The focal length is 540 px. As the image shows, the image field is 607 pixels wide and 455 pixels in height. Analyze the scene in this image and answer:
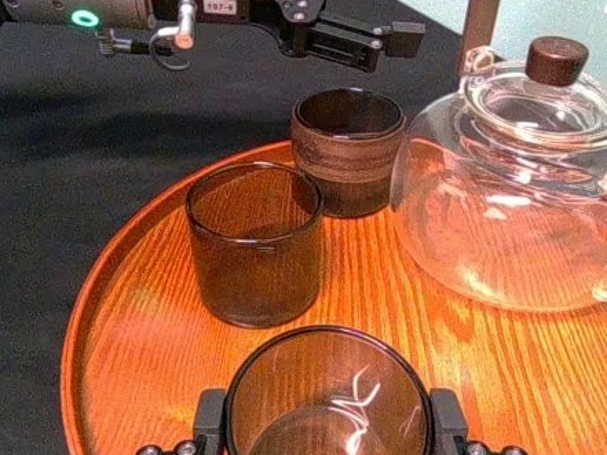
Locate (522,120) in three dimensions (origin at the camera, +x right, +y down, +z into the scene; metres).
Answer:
(0.103, -0.050, 0.255)

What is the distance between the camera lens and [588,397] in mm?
239

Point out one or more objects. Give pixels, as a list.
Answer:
- clear glass teapot (540, 182)

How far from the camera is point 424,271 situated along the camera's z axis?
296mm

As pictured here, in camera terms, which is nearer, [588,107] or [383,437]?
[383,437]

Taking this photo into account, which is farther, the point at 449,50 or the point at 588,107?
the point at 449,50

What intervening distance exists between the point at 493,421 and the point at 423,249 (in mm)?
92

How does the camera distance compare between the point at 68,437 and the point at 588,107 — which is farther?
the point at 588,107

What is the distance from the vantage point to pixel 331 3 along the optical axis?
0.721 m

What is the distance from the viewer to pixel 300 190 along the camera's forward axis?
28.7cm

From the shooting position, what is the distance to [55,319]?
0.283m

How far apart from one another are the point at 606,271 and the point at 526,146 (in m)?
0.068

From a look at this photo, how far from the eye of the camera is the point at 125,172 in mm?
396

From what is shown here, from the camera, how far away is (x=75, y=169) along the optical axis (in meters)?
0.399

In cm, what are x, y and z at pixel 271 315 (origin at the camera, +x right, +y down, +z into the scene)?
(-1.6, 4.4, 26.8)

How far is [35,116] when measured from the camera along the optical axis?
1.523ft

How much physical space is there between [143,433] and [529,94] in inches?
9.24

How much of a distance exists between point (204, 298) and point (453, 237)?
5.07 inches
